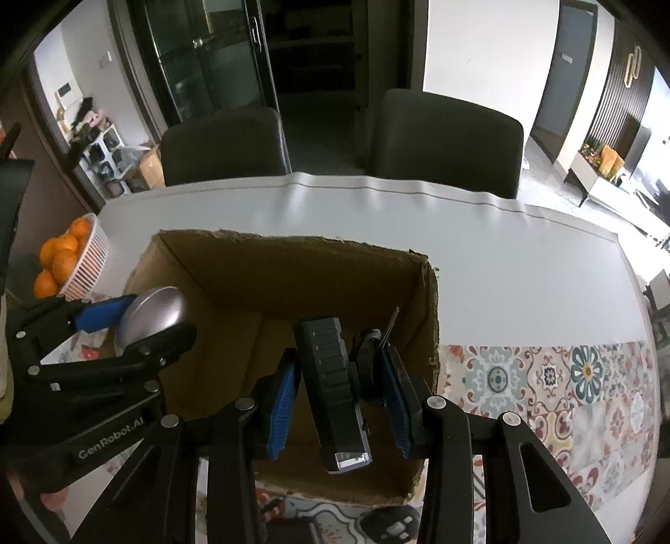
Input: Estimate how far pixel [421, 273] lies from pixel [307, 108] in the physical scene. (Unit: mm) Just the number.
Output: 2663
Input: Pixel [410, 161] vs pixel [399, 80]: is the first one farther from the camera? Return a boolean.
Output: False
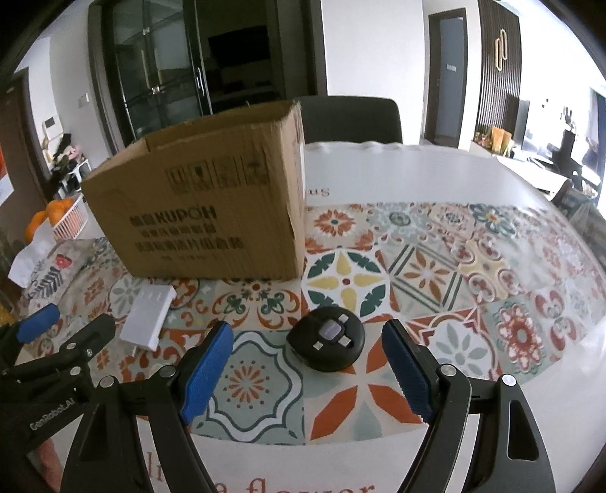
Input: Estimate how far pixel [325, 205] lies from pixel [132, 367] in the physical scene. (Unit: mm) Just the number.
Output: 321
Input: Pixel [132, 367] vs pixel [325, 205]: is the first one farther from the camera? Return a boolean.
Output: False
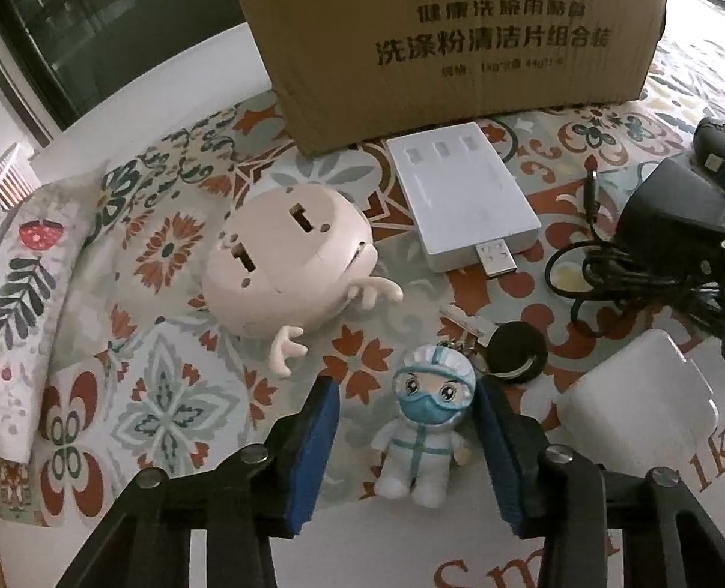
Input: Estimate how far pixel [470, 500] lies from pixel [580, 439] in the physical scene. (Unit: mm) Just the number.
Output: 42
Input: Pixel [331, 338] vs pixel [584, 379]: is the first one farther from the camera? Return a boolean.
Output: True
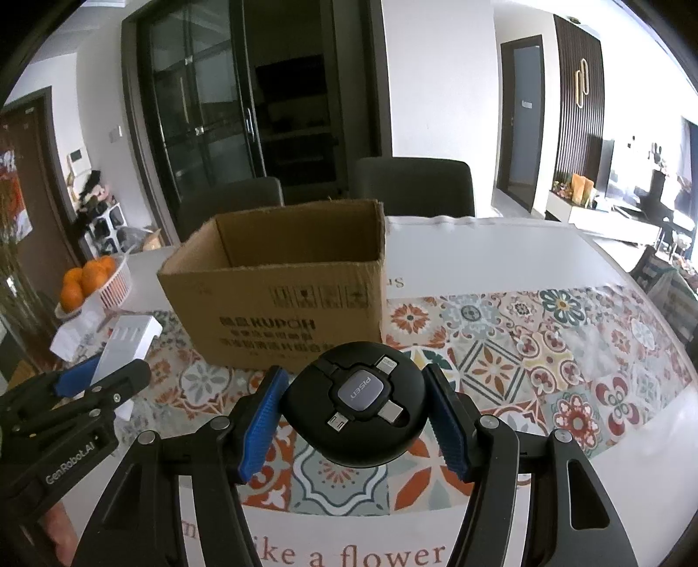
Input: Estimate how far pixel [337, 377] lies from pixel [505, 306] in the physical scene. (Unit: mm) Just the number.
Output: 360
Input: Pixel [320, 393] vs pixel [152, 305]: is the first one farther from the camera? Return a boolean.
Output: False
